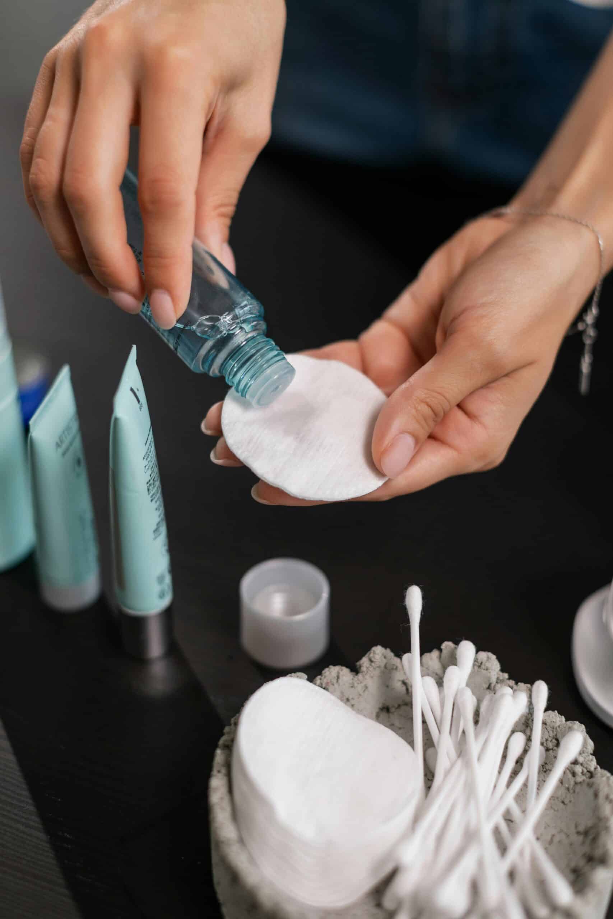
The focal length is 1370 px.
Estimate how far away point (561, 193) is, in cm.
58.4
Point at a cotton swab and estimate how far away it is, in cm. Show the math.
Position in the image: (533, 772)
Opposite edges: (533, 910), (538, 680)
Span in the image = sqrt((538 - 533)^2 + (910 - 680)^2) = 230 px
Physical span: about 6.6 cm
Distance from the camera = focal length * physical span / span in the image = 1370 * 6.6 / 230 = 39.3 cm
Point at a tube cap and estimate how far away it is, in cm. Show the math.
Position in the image: (285, 613)
Opposite edges: (283, 559), (286, 669)
Span in the image = sqrt((286 - 283)^2 + (669 - 559)^2) = 110 px
Physical span: about 3.8 cm
Distance from the camera = focal length * physical span / span in the image = 1370 * 3.8 / 110 = 47.3 cm
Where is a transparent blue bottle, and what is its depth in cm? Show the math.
Position in the image: (217, 322)
Opposite edges: (121, 184), (274, 399)
Span in the image = sqrt((274 - 121)^2 + (399 - 184)^2) = 264 px
Physical span: about 8.9 cm
Distance from the camera = focal length * physical span / span in the image = 1370 * 8.9 / 264 = 46.2 cm
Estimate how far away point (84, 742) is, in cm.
44.7
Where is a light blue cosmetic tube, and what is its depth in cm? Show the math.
Position in the image: (137, 522)
Opposite edges: (131, 348), (148, 657)
Span in the image = sqrt((148 - 131)^2 + (657 - 348)^2) = 309 px
Physical span: about 10.2 cm
Distance from the camera = focal length * physical span / span in the image = 1370 * 10.2 / 309 = 45.2 cm
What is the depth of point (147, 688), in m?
0.466
